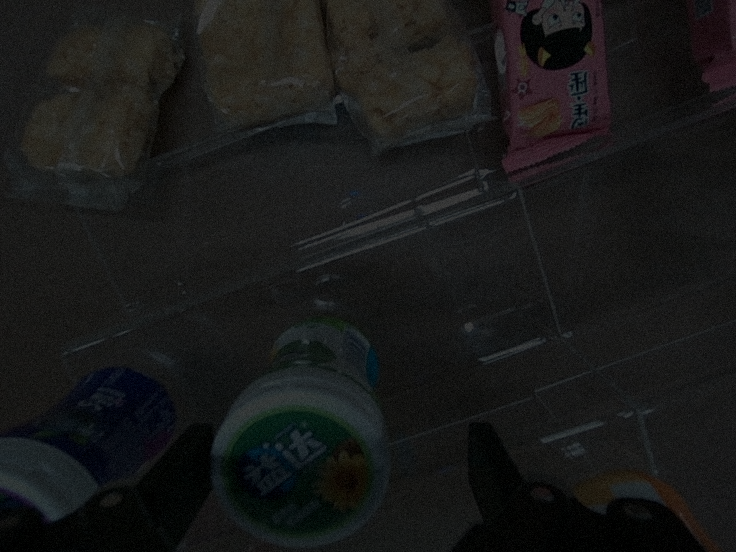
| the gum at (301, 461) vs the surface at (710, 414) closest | the gum at (301, 461) |
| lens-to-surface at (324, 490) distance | 13.5 centimetres |
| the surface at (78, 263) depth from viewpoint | 29.2 centimetres |
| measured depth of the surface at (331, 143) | 27.8 centimetres |
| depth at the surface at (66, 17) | 26.7 centimetres |
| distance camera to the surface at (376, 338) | 30.1 centimetres |
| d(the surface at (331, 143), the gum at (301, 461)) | 20.1 centimetres |
